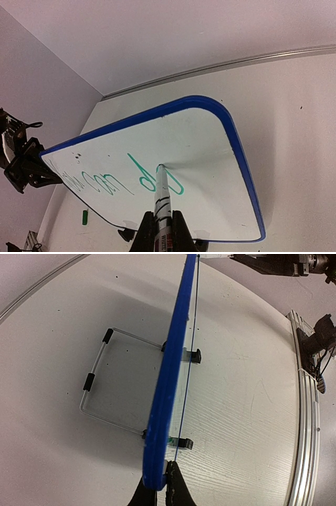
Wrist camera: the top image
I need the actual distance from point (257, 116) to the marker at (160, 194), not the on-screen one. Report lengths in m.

0.268 m

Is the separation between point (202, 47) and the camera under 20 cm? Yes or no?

no

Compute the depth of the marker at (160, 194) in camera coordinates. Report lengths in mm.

104 mm

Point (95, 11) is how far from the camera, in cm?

43.8 cm

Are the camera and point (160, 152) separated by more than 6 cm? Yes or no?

yes

